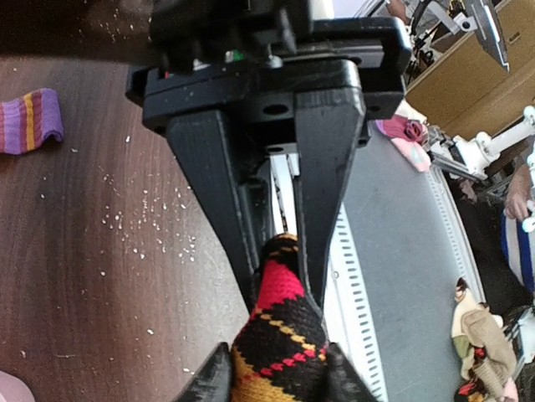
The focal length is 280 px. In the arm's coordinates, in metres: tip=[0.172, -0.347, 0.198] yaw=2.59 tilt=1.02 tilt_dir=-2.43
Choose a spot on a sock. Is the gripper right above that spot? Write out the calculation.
Sock: pixel (277, 352)
Where the gripper would land: (278, 355)
Gap right in the picture ≈ -0.011 m
Gap up in the picture ≈ 0.000 m
Picture right, in the arm's axes = (cos(yaw), sin(yaw)) = (cos(2.59), sin(2.59)) = (-0.852, 0.524)
Picture up, in the arm's axes = (-sin(yaw), cos(yaw)) = (-0.524, -0.852)
Move = gap right × picture right + gap up × picture up = -0.011 × (-0.852, 0.524) + 0.000 × (-0.524, -0.852) = (0.009, -0.006) m
New position = tip + move = (0.172, -0.347) + (0.009, -0.006) = (0.181, -0.353) m
Length of the move = √(0.009² + (-0.006)²) = 0.011 m
Lined up (within 0.02 m)? 0.011 < 0.02, so yes
